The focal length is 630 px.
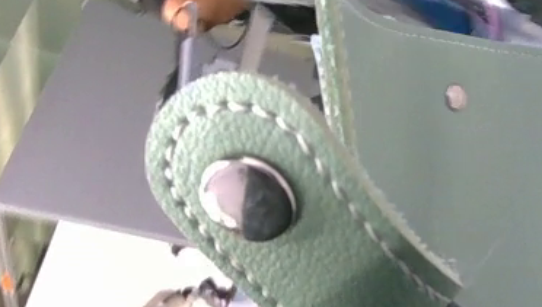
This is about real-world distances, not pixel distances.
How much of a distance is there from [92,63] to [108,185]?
1.837ft

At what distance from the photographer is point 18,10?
3.299 m

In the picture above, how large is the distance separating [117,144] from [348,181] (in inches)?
95.65

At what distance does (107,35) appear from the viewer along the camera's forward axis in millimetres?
2714

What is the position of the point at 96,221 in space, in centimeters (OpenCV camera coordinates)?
(-57.6, 23.3, 226.3)

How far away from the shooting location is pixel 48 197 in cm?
229.0

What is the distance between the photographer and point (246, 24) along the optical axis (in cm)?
90.9

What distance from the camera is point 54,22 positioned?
3.326 m

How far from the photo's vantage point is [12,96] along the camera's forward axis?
12.504ft

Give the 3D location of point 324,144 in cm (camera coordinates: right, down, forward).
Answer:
(0.6, -0.1, 7.0)

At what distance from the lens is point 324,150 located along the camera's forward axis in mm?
70

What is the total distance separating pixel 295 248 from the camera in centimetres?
7.5

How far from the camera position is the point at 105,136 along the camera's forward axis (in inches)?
96.48

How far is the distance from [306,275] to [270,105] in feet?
0.070

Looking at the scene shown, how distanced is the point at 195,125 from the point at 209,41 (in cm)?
88.1

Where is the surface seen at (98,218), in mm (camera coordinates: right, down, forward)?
(-572, 224, 2269)
